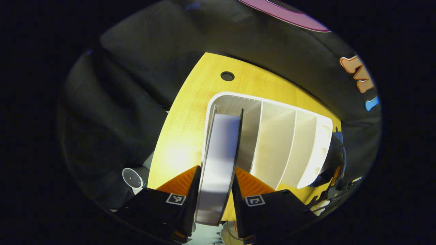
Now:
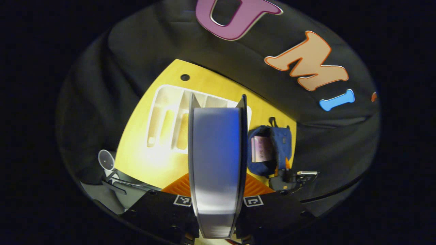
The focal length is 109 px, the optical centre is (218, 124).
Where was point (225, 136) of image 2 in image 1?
moved
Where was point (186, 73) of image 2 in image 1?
[227, 70]
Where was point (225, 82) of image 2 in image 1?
[278, 81]
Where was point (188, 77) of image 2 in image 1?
[231, 75]
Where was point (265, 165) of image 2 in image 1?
[320, 176]
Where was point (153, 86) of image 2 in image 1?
[184, 91]
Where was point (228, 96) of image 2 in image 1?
[285, 100]
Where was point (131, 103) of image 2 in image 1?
[154, 115]
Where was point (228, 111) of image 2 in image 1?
moved
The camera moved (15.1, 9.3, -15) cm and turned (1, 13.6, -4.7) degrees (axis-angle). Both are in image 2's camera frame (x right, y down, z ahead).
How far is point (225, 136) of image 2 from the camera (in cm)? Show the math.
In image 1: it moved, so can't triangulate
Depth: about 6.7 cm
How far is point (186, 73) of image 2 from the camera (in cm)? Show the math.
In image 1: (227, 70)
Lens distortion: too large to triangulate
Depth: about 56.6 cm
